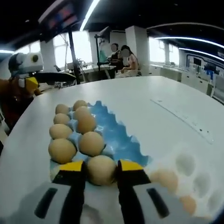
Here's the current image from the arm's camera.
[request] Work out which of the white table @ (x=147, y=100) and the surface at (x=102, y=63) is closer to the camera.
[reply] The white table @ (x=147, y=100).
[request] Give the 3D distance separating the white table @ (x=147, y=100) and the surface at (x=167, y=69). Measure in m. No need to be exact.
[reply] 2.9 meters.
[request] Estimate depth: the surface at (x=161, y=80). Measure in m. No need to be exact.
[reply] 0.7 meters.
[request] I'd like to know the distance between the surface at (x=154, y=54) and the surface at (x=136, y=37). Measure in m. No need to be exact.
[reply] 1.9 meters.
[request] The surface at (x=156, y=45) is how far from the camera in m? No need to be exact.
[reply] 4.2 meters.
